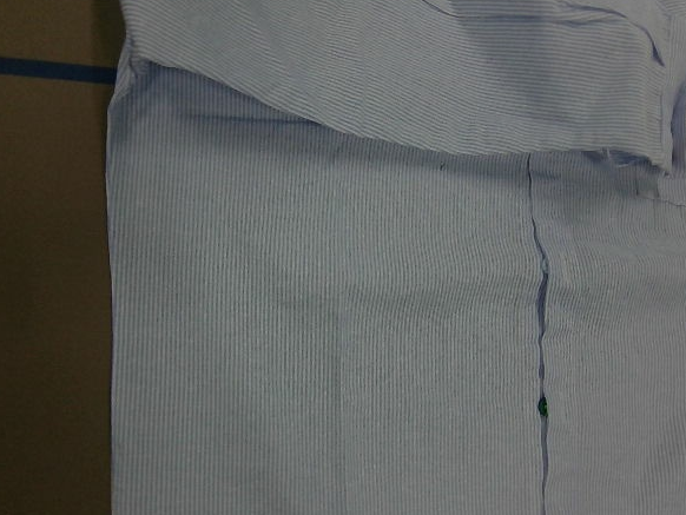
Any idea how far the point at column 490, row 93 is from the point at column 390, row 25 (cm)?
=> Taking depth into account, the point at column 490, row 93 and the point at column 390, row 25 are 8.0 cm apart.
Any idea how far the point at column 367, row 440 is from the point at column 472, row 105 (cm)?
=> Taking depth into account, the point at column 367, row 440 and the point at column 472, row 105 are 22.4 cm apart.
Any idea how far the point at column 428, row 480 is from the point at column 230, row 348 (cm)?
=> Taking depth into account, the point at column 428, row 480 and the point at column 230, row 348 are 14.5 cm apart.
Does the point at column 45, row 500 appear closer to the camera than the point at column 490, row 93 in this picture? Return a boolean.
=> True
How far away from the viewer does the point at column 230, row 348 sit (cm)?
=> From where the picture was taken, the point at column 230, row 348 is about 31.2 cm away.
